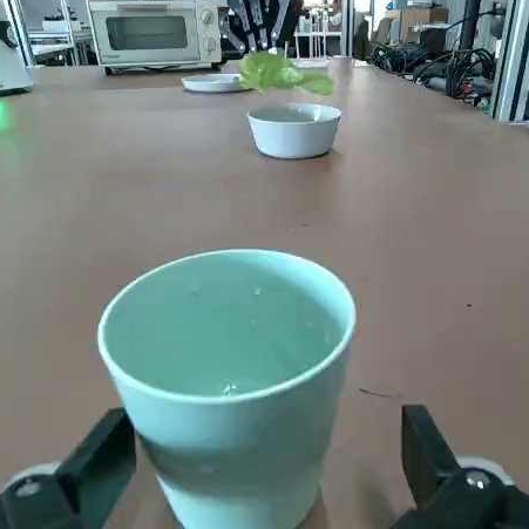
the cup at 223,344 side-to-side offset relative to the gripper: Left 0.8 in.
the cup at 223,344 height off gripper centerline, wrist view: Up 0.6 in.
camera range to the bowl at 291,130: 20.8 in.
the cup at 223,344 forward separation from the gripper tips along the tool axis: 0.9 in.
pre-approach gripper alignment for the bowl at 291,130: Right 0.0 in, up 5.8 in.
